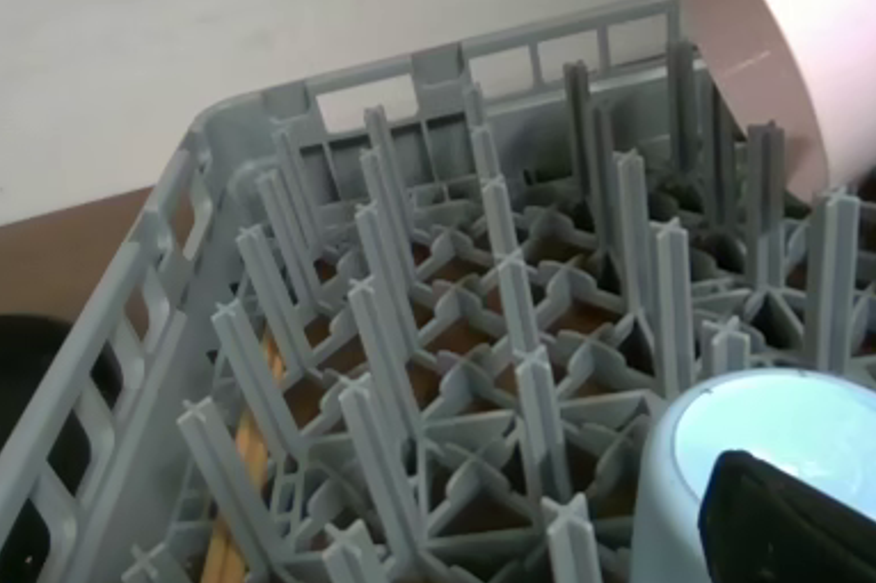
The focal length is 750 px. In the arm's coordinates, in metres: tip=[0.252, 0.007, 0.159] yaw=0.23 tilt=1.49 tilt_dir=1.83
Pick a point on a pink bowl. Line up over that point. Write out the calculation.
Pink bowl: pixel (810, 21)
Where the gripper would land: below the image
Error right in the image ~ 0.141 m
Error up in the image ~ 0.155 m
Image right, in the arm's axes = (cos(yaw), sin(yaw)) = (cos(0.23), sin(0.23)) = (0.974, 0.228)
Image up, in the arm's axes = (-sin(yaw), cos(yaw)) = (-0.228, 0.974)
Move = error right * image right + error up * image up = 0.141 * (0.974, 0.228) + 0.155 * (-0.228, 0.974) = (0.102, 0.183) m
Goal = tip + move = (0.252, 0.007) + (0.102, 0.183) = (0.354, 0.190) m
Length of the move = sqrt(0.102**2 + 0.183**2) = 0.210 m
Already lined up (within 0.02 m)? 0.210 >= 0.02, so no
